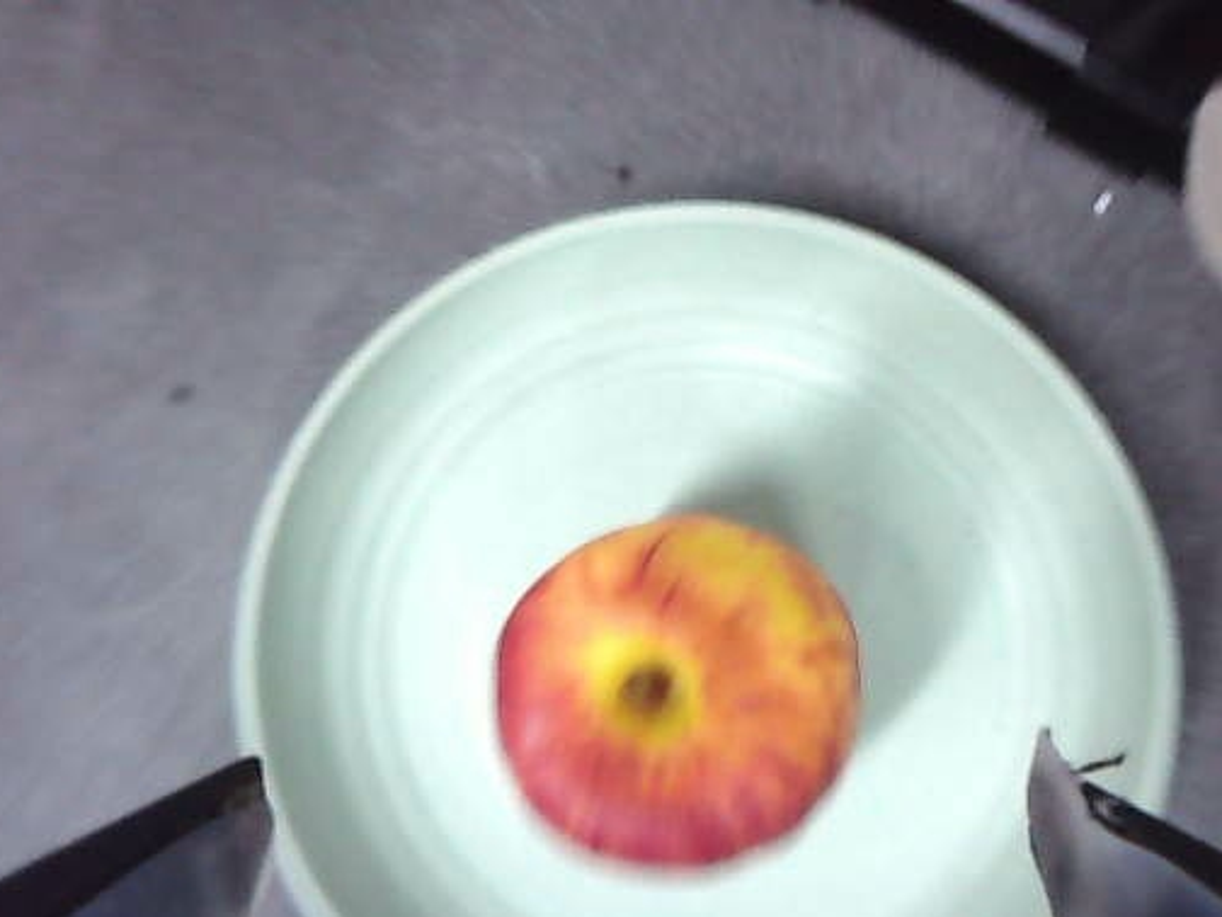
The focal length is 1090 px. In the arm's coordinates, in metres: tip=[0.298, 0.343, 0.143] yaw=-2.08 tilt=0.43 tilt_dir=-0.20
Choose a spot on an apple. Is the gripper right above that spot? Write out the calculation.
Apple: pixel (677, 665)
Where the gripper would land: (700, 744)
Offset right in the picture ≈ -0.004 m
Offset up in the picture ≈ 0.013 m
Picture right, in the arm's axes = (cos(yaw), sin(yaw)) = (cos(-2.08), sin(-2.08)) = (-0.487, -0.873)
Picture up, in the arm's axes = (-sin(yaw), cos(yaw)) = (0.873, -0.487)
Move = offset right · picture right + offset up · picture up = -0.004 · (-0.487, -0.873) + 0.013 · (0.873, -0.487) = (0.013, -0.003) m
Target = tip + move = (0.298, 0.343) + (0.013, -0.003) = (0.311, 0.340) m
Distance to move = √(0.013² + (-0.003)²) = 0.013 m
Lined up (within 0.02 m)? 0.013 < 0.02, so yes
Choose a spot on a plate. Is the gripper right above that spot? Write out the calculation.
Plate: pixel (774, 369)
Where the gripper would land: (700, 744)
Offset right in the picture ≈ 0.009 m
Offset up in the picture ≈ 0.077 m
Picture right, in the arm's axes = (cos(yaw), sin(yaw)) = (cos(-2.08), sin(-2.08)) = (-0.487, -0.873)
Picture up, in the arm's axes = (-sin(yaw), cos(yaw)) = (0.873, -0.487)
Move = offset right · picture right + offset up · picture up = 0.009 · (-0.487, -0.873) + 0.077 · (0.873, -0.487) = (0.063, -0.045) m
Target = tip + move = (0.298, 0.343) + (0.063, -0.045) = (0.361, 0.298) m
Distance to move = √(0.063² + (-0.045)²) = 0.077 m
Lined up (within 0.02 m)? 0.077 ≥ 0.02, so no
